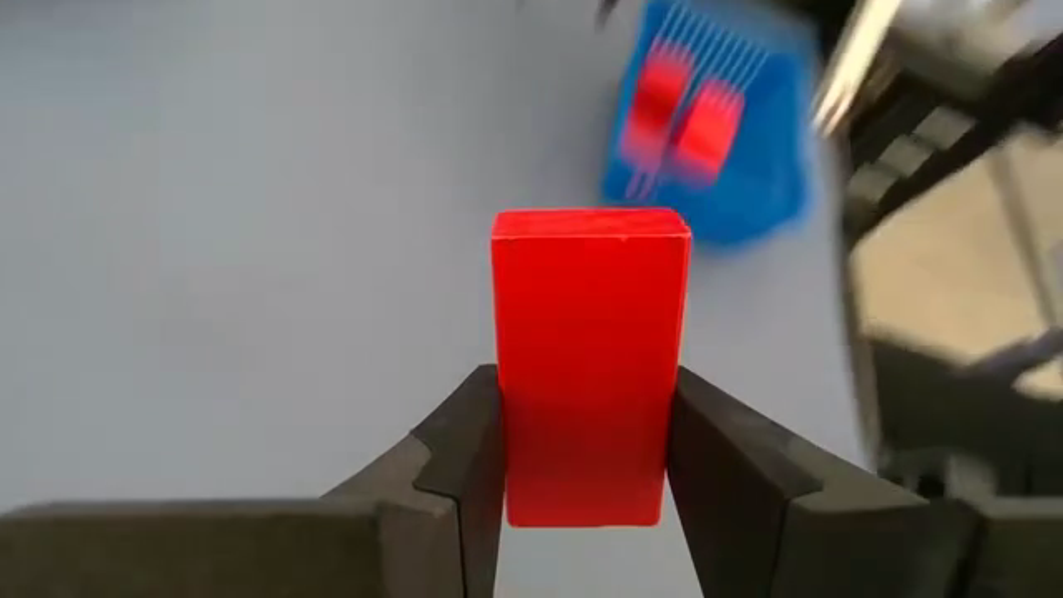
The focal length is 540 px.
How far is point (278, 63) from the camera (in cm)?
29.4
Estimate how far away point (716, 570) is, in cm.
7.8
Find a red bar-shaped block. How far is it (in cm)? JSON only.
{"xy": [588, 362], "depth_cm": 9.0}
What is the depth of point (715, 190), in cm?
29.0
